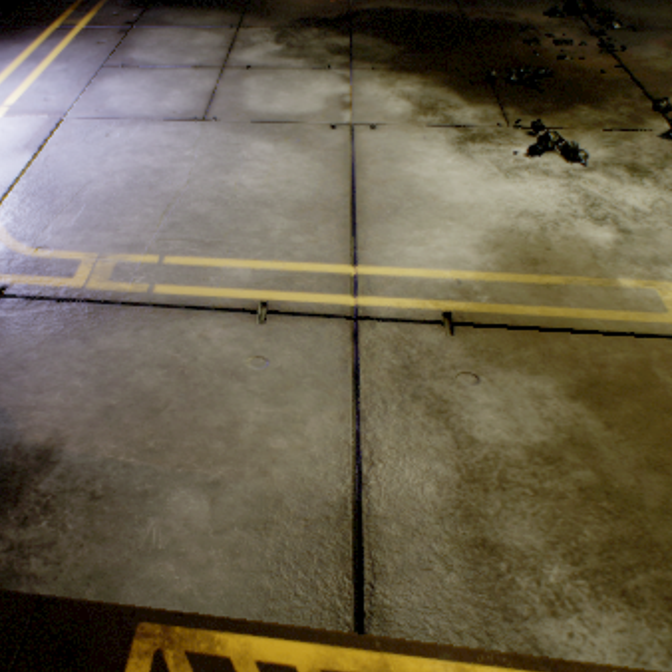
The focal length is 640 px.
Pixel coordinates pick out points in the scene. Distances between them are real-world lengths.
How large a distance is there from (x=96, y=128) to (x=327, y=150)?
1185 mm

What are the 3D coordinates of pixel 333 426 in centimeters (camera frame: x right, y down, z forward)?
(-2, 25, 180)

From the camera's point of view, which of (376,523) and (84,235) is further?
(84,235)

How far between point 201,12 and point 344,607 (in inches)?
174

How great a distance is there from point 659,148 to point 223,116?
2033 millimetres

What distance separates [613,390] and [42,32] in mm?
4215

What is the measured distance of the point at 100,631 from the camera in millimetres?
1275

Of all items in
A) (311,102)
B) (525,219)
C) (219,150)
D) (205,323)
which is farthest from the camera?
(311,102)

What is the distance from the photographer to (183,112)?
3.30 meters

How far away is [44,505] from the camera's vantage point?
150cm

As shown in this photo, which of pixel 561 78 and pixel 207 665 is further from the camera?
pixel 561 78

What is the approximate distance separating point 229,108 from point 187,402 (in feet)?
6.87

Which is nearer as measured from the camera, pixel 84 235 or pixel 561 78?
pixel 84 235

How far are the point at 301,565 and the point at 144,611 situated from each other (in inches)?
14.7

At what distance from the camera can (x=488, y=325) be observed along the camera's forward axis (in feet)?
7.19

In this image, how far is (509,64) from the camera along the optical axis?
396 centimetres

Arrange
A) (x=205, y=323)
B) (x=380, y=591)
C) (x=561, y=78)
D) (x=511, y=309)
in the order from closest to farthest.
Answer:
(x=380, y=591) < (x=205, y=323) < (x=511, y=309) < (x=561, y=78)

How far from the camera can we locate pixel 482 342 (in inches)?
83.5

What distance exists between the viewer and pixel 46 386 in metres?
1.80

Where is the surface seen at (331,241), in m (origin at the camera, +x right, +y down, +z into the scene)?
(-0.04, -0.36, 2.49)

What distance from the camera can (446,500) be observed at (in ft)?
5.45

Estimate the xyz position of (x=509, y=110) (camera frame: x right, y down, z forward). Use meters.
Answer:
(0.84, -1.14, 3.47)

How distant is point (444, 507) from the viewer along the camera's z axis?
1.64 m
